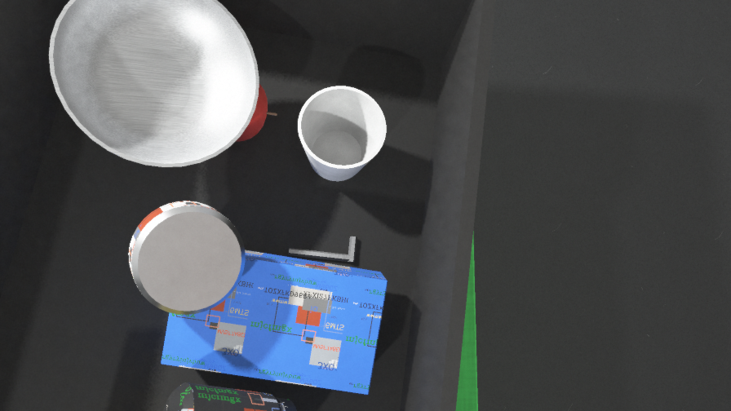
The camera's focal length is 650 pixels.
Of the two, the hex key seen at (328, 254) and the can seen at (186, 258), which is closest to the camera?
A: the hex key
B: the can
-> B
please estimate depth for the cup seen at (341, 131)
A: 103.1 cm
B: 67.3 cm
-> B
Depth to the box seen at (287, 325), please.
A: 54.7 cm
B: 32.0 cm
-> A
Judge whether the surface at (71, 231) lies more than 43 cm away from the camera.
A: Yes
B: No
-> A
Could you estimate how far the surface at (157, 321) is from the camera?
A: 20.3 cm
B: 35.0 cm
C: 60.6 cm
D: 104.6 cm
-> C
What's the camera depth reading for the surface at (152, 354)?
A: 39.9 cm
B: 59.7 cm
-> B
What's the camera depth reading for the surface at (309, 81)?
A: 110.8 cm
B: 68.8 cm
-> B
